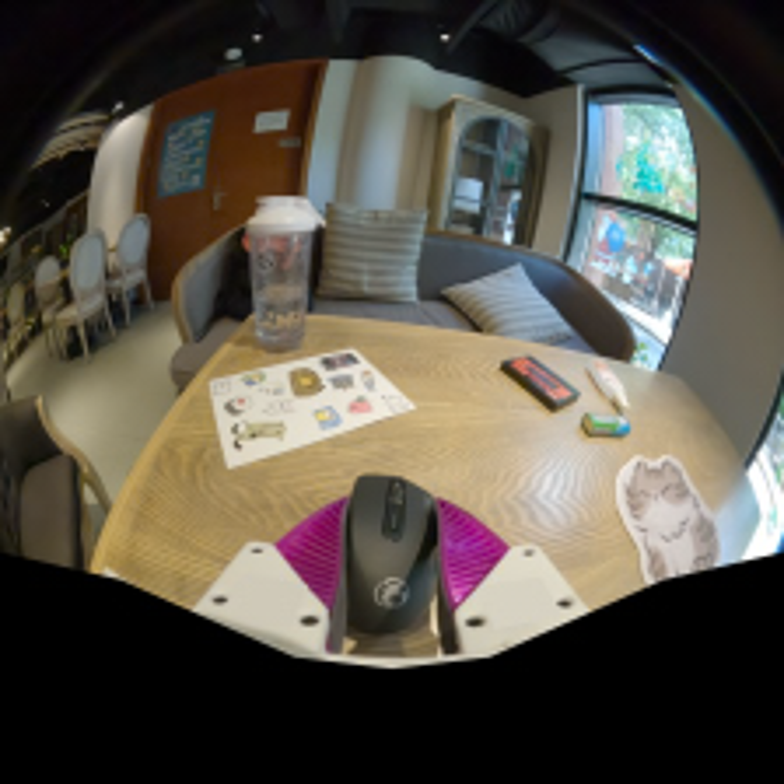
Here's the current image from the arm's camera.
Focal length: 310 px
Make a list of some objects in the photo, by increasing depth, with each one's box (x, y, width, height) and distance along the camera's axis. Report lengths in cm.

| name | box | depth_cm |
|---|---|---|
| clear plastic water bottle | [245, 196, 77, 158] | 32.9 |
| white sticker sheet | [210, 350, 206, 119] | 33.2 |
| cat-shaped sticker | [224, 396, 28, 20] | 33.2 |
| green battery | [581, 413, 49, 25] | 35.8 |
| black and red box | [500, 357, 81, 53] | 44.5 |
| striped pillow | [315, 203, 112, 98] | 118.3 |
| striped pillow | [441, 266, 133, 77] | 119.6 |
| gray sofa | [172, 228, 462, 164] | 129.4 |
| wooden cabinet | [427, 98, 119, 147] | 171.5 |

